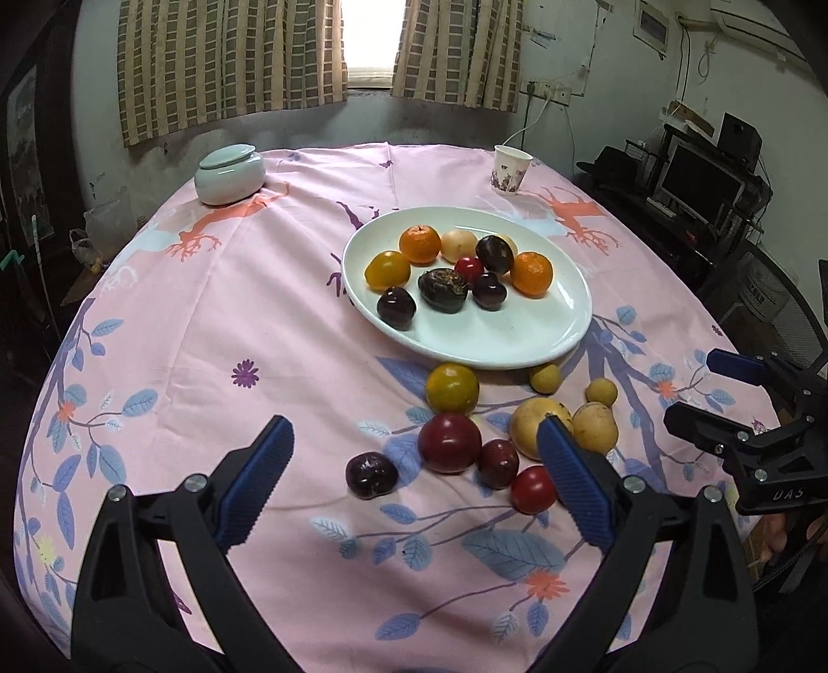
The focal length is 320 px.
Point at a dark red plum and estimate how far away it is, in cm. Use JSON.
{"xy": [450, 443], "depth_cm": 17.9}
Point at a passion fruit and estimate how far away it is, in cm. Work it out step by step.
Pixel: (443, 289)
Edges: (422, 274), (463, 304)
Span in pixels = sqrt((463 - 422)^2 + (304 - 274)^2) = 51 px
True span: about 4.6 cm
Depth = focal length * true span / span in pixels = 320 * 4.6 / 51 = 28.9 cm
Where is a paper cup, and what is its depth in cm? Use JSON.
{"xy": [511, 168], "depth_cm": 49.3}
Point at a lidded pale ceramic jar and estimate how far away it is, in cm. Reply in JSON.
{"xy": [230, 173], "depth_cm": 42.4}
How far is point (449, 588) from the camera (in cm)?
13.9
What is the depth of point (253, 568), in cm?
13.3
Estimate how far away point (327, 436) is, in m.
0.21
